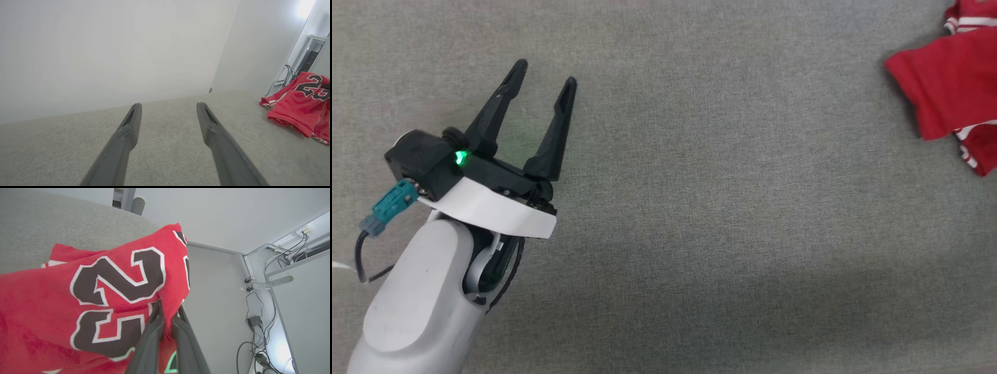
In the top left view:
> Nearer to camera: the table located at (173,146), or the garment located at (302,109)?
The table.
> Estimate the distance between the camera and pixel (40,122). Give it in cm.
About 26.3 cm.
> I'd like the distance from the camera to pixel (218,71). Give it in cm.
About 71.9 cm.
> Distance from camera to the white wall located at (103,45): does it exceed 90 cm? True or false?
False.
> Where along the depth axis is pixel (238,128), counting from the camera in cm?
About 28.4 cm.
> Tell which is farther away: pixel (232,64) or pixel (212,52).
Pixel (232,64).
> Is pixel (276,136) nearer to the point the photo was taken from than pixel (279,167)? True or false?
False.
> Taking depth into account, what's the distance between the garment located at (302,109) and the white wall located at (103,45) in cm?
About 53.9 cm.
